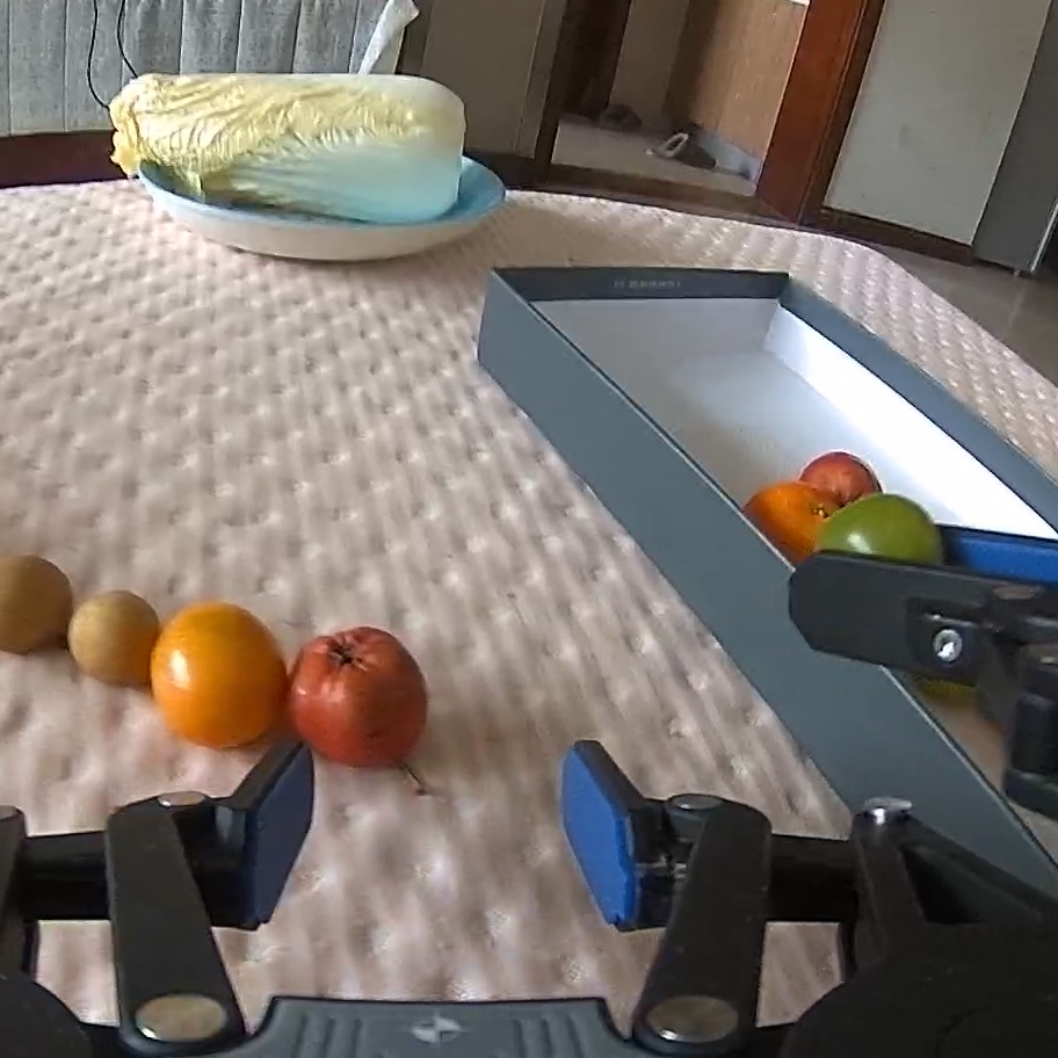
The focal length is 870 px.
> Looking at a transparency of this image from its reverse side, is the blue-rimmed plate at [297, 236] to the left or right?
right
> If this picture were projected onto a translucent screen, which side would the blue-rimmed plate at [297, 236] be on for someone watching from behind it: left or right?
right
